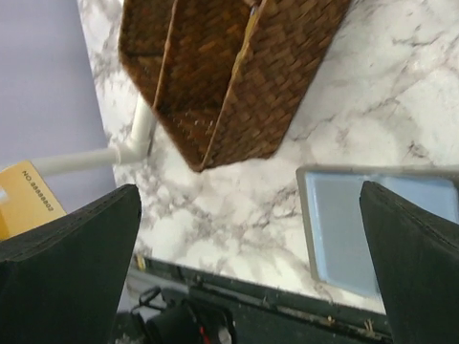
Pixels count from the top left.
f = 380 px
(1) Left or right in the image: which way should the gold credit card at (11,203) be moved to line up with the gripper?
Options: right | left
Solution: right
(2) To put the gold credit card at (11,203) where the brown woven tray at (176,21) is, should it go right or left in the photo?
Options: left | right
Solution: right
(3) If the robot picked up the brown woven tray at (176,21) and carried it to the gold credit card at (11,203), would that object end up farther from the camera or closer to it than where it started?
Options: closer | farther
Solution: closer
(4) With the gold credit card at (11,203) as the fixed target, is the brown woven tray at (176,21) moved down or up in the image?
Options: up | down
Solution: down
